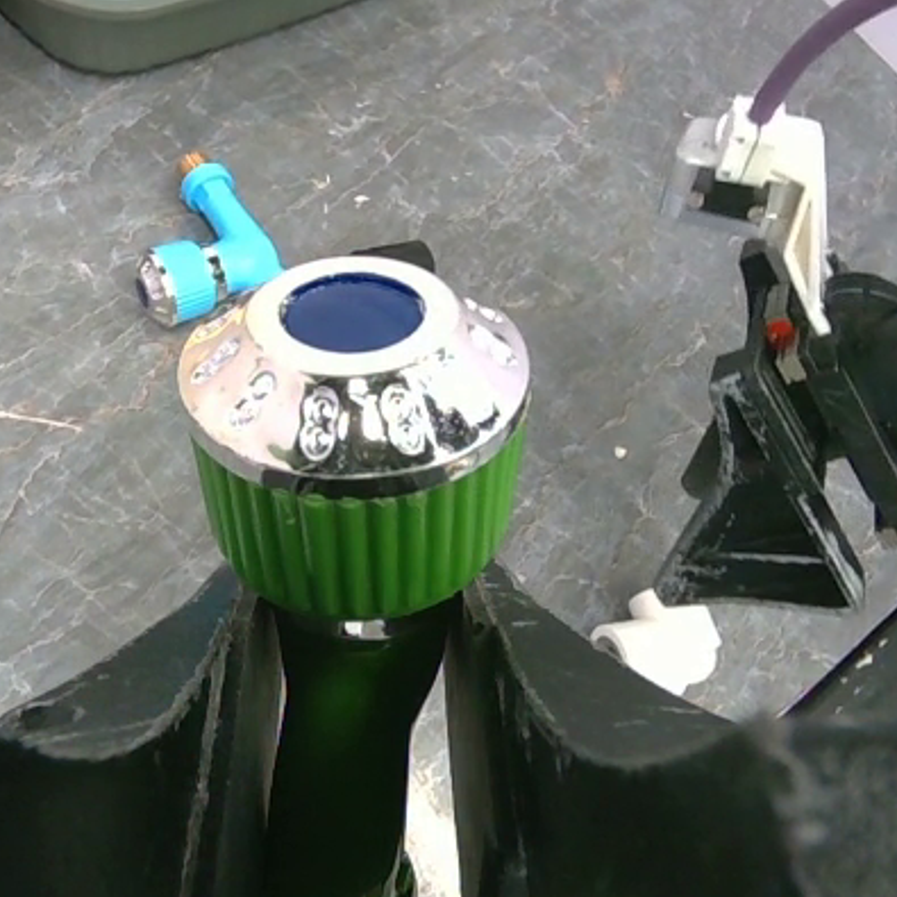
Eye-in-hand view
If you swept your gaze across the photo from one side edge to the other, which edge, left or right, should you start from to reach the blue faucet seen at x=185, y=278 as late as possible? Right.
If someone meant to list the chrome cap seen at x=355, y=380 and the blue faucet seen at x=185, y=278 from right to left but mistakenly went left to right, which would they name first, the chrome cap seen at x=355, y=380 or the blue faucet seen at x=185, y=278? The blue faucet.
